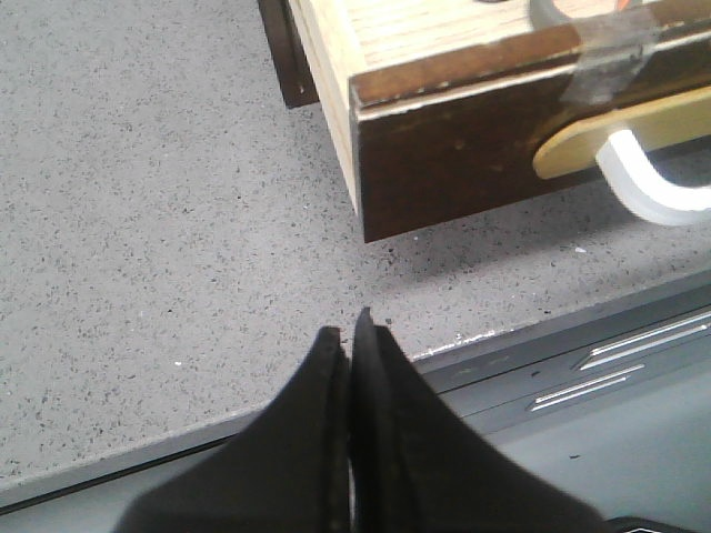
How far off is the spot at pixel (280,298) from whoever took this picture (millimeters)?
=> 300 millimeters
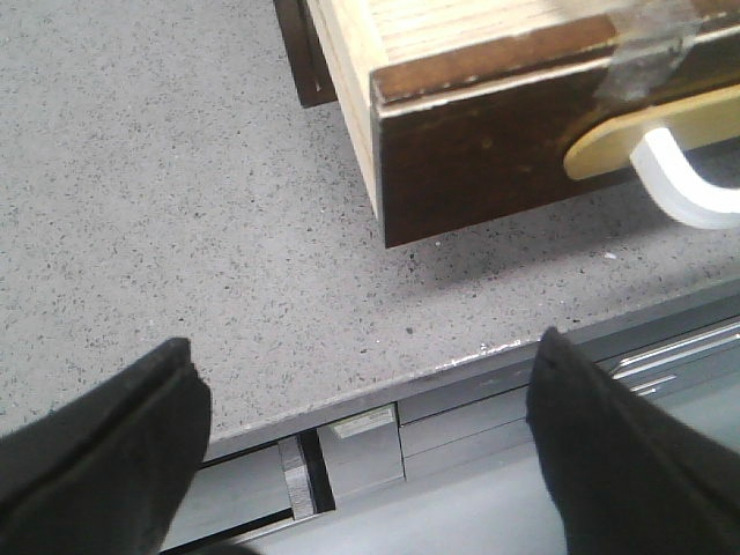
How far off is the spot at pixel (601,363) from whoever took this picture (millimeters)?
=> 488 millimeters
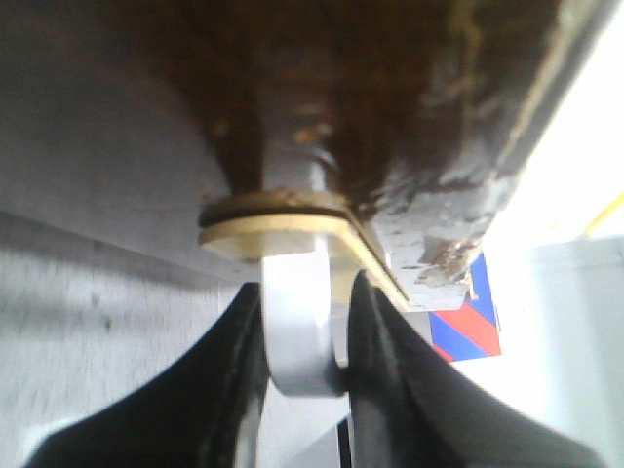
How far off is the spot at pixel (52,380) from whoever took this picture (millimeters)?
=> 230 millimeters
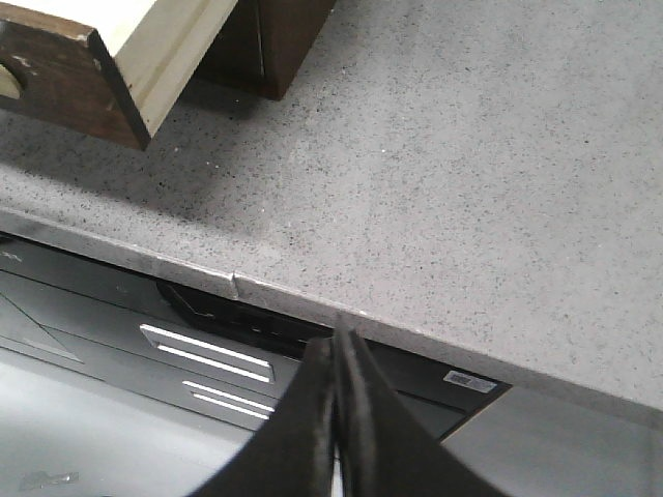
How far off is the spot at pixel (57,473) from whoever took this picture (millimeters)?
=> 1061 millimeters
